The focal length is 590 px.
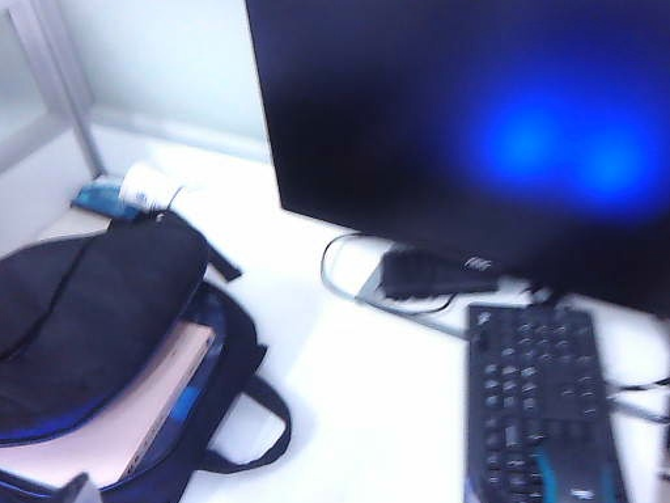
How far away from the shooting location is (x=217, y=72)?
0.835 meters

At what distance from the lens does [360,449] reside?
2.016 feet

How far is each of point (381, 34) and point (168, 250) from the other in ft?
1.049

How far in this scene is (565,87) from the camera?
49.0 cm

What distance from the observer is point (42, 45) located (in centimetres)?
91.4

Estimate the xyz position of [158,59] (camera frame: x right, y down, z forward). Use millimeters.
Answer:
(-256, -280, 872)

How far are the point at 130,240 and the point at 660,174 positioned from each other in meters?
0.540

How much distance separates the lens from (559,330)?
0.667 meters

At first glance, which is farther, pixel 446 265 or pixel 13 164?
pixel 13 164

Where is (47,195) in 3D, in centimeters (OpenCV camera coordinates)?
(-48.2, -9.3, 100.8)

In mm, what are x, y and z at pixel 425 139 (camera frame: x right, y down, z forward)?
(91, -113, 596)

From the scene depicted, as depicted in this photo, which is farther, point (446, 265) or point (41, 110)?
point (41, 110)

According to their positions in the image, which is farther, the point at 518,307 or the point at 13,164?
the point at 13,164

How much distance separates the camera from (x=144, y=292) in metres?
0.614

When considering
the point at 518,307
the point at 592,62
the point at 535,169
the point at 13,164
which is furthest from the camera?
the point at 13,164

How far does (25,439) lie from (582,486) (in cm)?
48.4

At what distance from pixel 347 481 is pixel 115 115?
70.8 centimetres

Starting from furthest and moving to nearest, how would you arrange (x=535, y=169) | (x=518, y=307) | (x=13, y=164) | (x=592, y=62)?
(x=13, y=164), (x=518, y=307), (x=535, y=169), (x=592, y=62)

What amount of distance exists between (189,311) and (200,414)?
14.8cm

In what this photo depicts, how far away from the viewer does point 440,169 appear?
61.1 centimetres

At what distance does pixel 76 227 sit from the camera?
3.312ft

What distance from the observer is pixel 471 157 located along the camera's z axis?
58.1cm

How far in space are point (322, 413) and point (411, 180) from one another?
271mm
